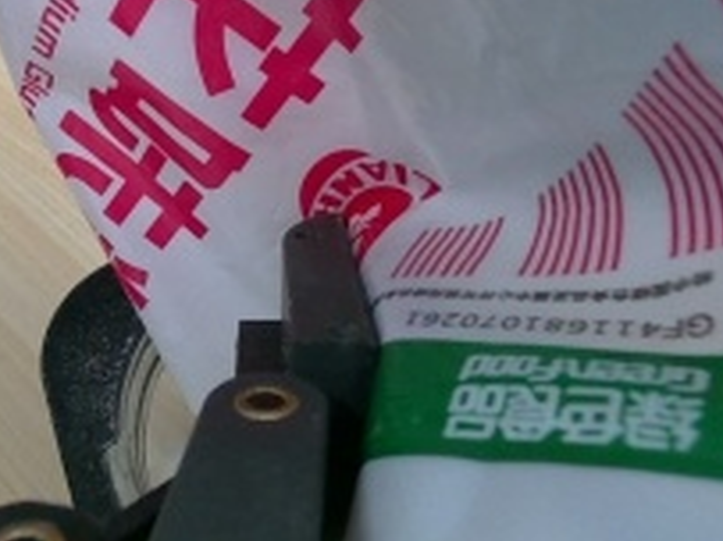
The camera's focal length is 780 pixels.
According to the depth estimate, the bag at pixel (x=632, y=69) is 78 millimeters from the camera.
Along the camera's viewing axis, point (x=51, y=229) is 237 millimeters out.
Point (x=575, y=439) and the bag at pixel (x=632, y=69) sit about 37 millimeters from each other.
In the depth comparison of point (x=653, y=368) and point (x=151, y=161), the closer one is point (x=653, y=368).
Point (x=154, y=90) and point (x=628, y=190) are 57 millimeters apart.
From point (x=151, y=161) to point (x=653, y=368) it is 65 millimeters.
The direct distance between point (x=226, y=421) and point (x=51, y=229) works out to 192 millimeters.
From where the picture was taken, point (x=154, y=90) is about 95 millimeters away.
